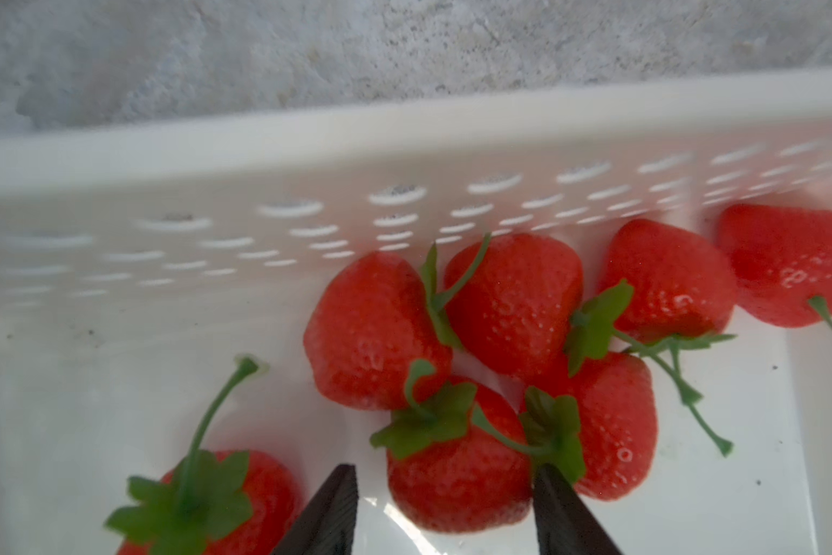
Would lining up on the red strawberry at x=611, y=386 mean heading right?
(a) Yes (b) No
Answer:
a
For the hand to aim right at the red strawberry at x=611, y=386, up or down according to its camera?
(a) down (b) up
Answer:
b
